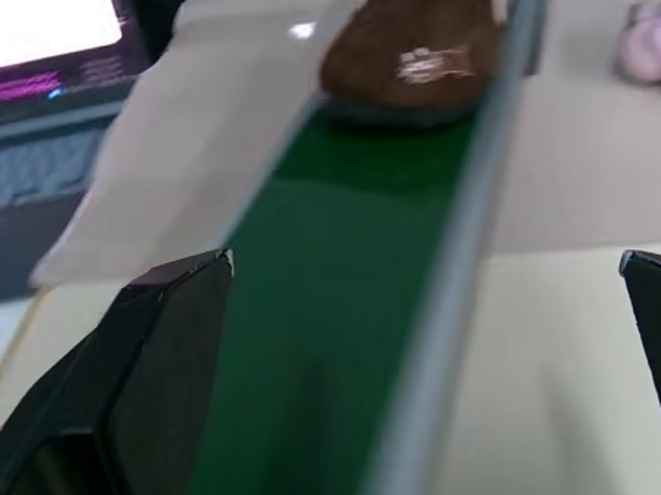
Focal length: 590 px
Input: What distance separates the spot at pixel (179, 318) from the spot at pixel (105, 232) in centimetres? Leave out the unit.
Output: 26.8
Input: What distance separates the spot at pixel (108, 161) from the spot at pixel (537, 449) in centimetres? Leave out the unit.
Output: 30.3
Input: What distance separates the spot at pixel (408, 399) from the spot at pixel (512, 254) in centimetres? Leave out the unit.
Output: 15.0
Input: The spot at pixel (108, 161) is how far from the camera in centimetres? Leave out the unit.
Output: 37.7
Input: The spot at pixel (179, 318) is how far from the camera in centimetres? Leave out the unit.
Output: 8.1
